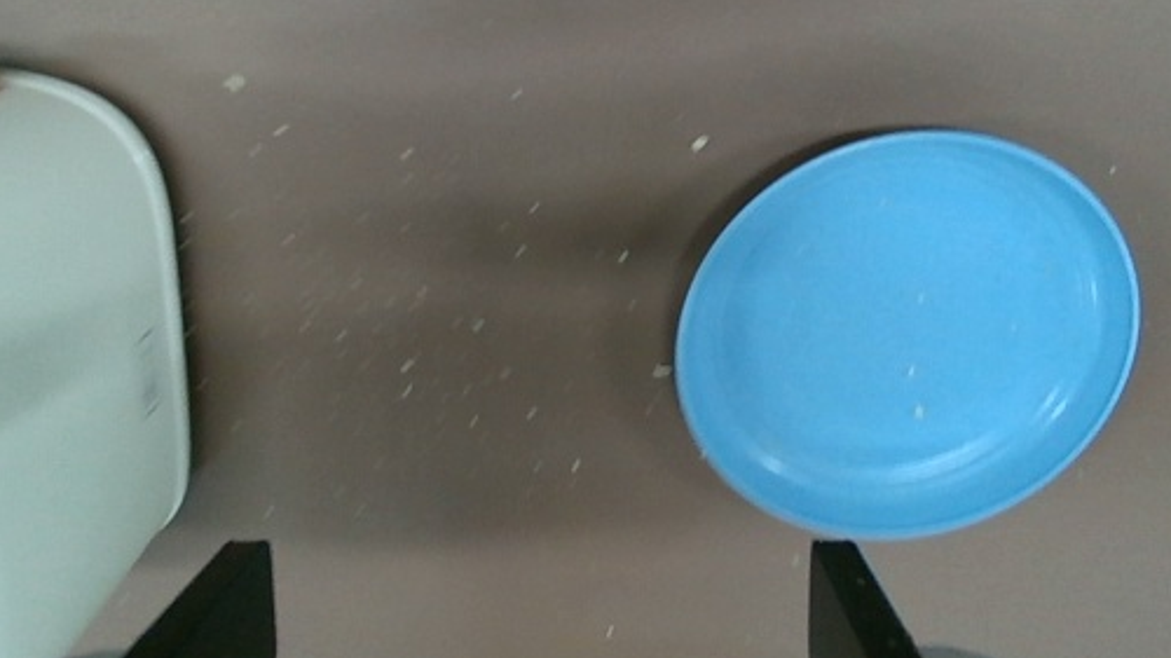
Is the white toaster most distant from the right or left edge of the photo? Right.
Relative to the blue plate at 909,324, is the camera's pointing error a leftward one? Yes.
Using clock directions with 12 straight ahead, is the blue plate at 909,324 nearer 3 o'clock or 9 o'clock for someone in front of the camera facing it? 9 o'clock.
